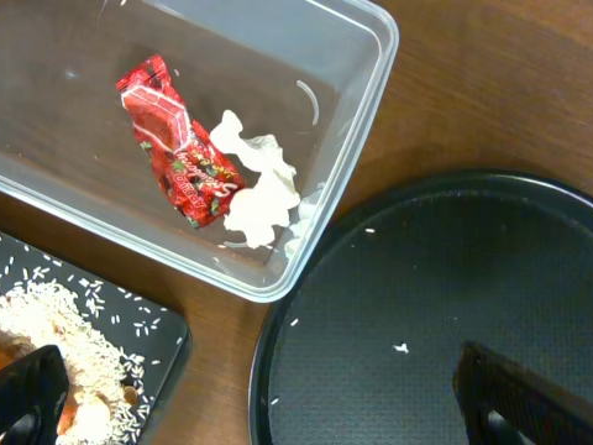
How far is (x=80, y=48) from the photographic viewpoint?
309mm

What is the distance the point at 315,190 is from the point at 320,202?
0.106 feet

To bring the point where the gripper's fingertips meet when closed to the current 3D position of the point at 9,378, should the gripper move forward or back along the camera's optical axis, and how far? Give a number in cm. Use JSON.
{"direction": "back", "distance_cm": 2.4}

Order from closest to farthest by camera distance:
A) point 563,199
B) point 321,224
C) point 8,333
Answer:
point 321,224, point 8,333, point 563,199

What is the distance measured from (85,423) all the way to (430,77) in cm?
39.0

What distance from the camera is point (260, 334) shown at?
0.297 metres

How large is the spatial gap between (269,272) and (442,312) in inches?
6.07

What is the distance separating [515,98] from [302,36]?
0.638 feet

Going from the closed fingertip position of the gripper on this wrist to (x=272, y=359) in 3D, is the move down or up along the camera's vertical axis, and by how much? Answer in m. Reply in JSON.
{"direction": "down", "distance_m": 0.073}

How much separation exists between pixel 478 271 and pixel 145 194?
27.6 cm

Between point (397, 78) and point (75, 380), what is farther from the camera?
point (397, 78)

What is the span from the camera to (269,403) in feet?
1.028

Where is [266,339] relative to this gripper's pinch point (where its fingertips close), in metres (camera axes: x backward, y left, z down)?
(-0.205, 0.014, 0.054)

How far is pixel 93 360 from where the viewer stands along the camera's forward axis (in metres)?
0.296

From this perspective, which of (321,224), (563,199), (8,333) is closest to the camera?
(321,224)

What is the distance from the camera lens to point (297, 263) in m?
0.227

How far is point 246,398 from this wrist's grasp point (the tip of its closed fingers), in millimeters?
245

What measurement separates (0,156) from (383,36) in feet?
0.962

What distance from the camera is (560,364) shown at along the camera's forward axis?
1.125 feet

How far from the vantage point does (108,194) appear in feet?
1.006

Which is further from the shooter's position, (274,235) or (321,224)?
(274,235)

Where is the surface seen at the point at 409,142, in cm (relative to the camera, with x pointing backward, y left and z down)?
(-34.0, -9.3, -6.6)

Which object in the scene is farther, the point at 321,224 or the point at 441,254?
the point at 441,254

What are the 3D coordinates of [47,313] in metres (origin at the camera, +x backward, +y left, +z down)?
(-0.293, 0.192, 0.070)

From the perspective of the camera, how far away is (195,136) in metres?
0.305

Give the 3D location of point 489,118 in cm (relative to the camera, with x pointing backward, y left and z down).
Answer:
(-35.0, -16.2, -8.8)

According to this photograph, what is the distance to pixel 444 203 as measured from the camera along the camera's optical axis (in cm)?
33.7
